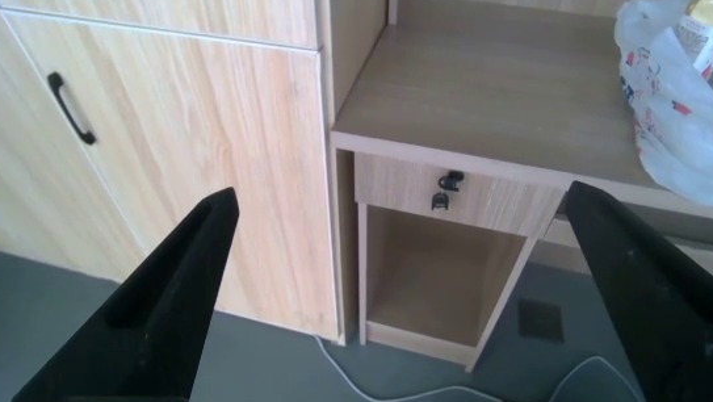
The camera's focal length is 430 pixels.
### What is the depth value of the spot at (373, 400)? Round it. Don't use digits.
ninety-five centimetres

### Of the spot at (237, 178) and the spot at (424, 376), which lies nearer to the camera?
the spot at (237, 178)

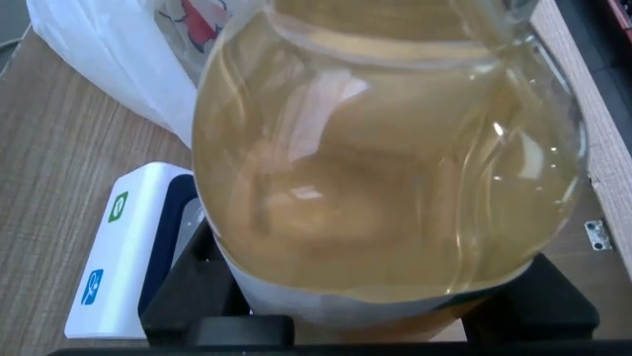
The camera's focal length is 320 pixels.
### What is the depth value of the spot at (163, 62)? Round it. Don't use digits.
twenty centimetres

### Of the spot at (64, 330) and the spot at (67, 82), which lies nearer to the camera?
the spot at (64, 330)

